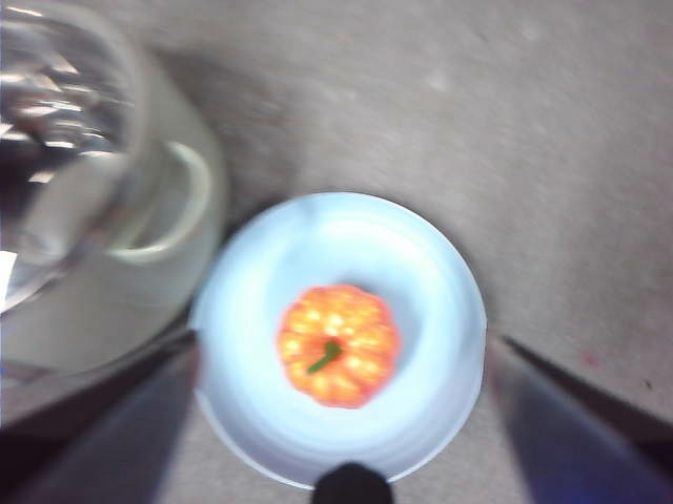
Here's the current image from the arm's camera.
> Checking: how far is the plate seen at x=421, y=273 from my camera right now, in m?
about 0.344 m
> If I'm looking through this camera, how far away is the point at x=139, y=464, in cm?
about 9.7 cm
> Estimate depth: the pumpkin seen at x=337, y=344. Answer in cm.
about 28.1 cm
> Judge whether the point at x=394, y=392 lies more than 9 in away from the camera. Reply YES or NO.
YES
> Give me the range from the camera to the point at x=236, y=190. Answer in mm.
about 391 mm
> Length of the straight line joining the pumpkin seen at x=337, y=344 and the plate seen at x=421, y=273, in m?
about 0.096 m
